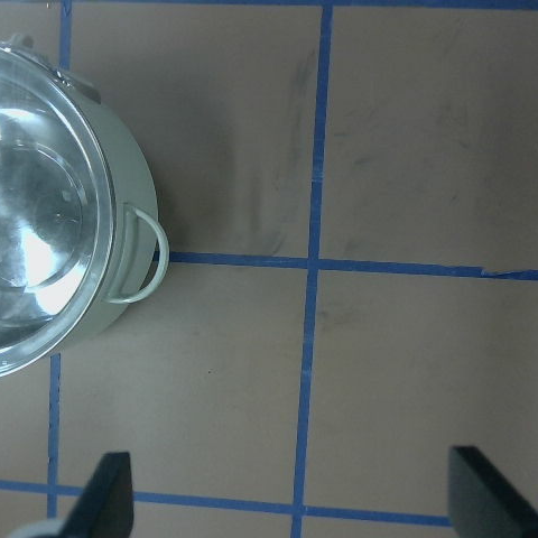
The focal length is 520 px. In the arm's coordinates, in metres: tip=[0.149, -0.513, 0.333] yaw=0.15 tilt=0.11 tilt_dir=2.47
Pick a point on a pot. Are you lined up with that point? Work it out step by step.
Pot: at (127, 214)
Spot straight below the gripper: (287, 326)
Offset right in the picture: about -0.109 m
Offset up in the picture: about 0.094 m
Picture right, in the arm's axes = (cos(yaw), sin(yaw)) = (cos(0.15), sin(0.15)) = (0.989, 0.149)
Picture up, in the arm's axes = (-sin(yaw), cos(yaw)) = (-0.149, 0.989)
Move = offset right * picture right + offset up * picture up = -0.109 * (0.989, 0.149) + 0.094 * (-0.149, 0.989) = (-0.122, 0.077) m
Goal = tip + move = (0.149, -0.513) + (-0.122, 0.077) = (0.027, -0.436) m
Length of the move = sqrt((-0.122)^2 + 0.077^2) = 0.144 m
Lined up (within 0.02 m)? 0.144 >= 0.02, so no
